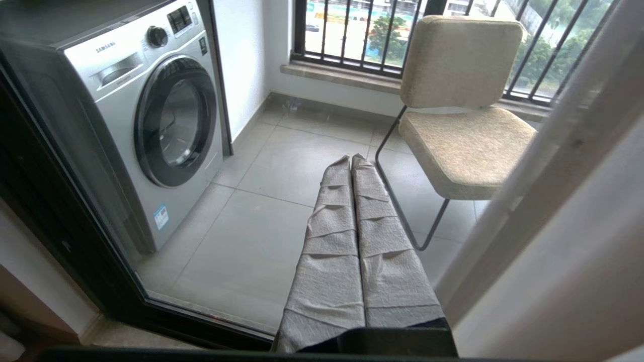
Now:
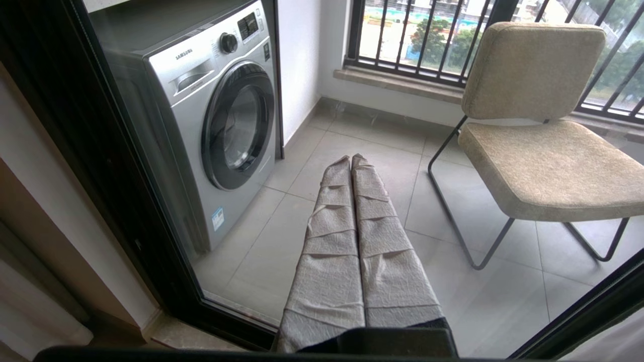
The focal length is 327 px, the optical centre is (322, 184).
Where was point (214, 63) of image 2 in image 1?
[142, 56]
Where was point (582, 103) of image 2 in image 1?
[511, 92]
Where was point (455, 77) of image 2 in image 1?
[397, 69]
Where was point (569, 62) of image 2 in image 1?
[493, 53]
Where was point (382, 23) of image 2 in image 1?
[324, 19]
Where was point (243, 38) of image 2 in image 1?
[175, 32]
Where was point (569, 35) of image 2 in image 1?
[491, 28]
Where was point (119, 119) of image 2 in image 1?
[26, 113]
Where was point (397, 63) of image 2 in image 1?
[342, 57]
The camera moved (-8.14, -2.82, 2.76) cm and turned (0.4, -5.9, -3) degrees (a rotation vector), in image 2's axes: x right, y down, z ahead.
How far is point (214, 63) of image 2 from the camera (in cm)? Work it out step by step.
In image 1: (142, 56)
Lens distortion: small
Corrected for the turn = (142, 56) rotated by (-0.4, 5.9, 3) degrees = (190, 57)
Shift in x = 190 − 214 = -24 px
Pixels from centre = 190 − 322 = -132 px
Depth = (focal length × move right − pixels from centre × move ahead) ÷ shift = (327 × (-8.14) − (-132) × 2.76) ÷ (-24) = (-2661.78 − (-364.32)) ÷ (-24) = -2297.46 ÷ (-24) = 95.7 cm
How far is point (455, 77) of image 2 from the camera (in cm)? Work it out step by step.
In image 1: (397, 69)
Lens distortion: small
Corrected for the turn = (397, 69) rotated by (-0.4, 5.9, 3) degrees = (439, 73)
Shift in x = 439 − 455 = -16 px
Pixels from centre = 439 − 322 = 117 px
Depth = (focal length × move right − pixels from centre × move ahead) ÷ shift = (327 × (-8.14) − 117 × 2.76) ÷ (-16) = (-2661.78 − 322.92) ÷ (-16) = -2984.7 ÷ (-16) = 186.5 cm
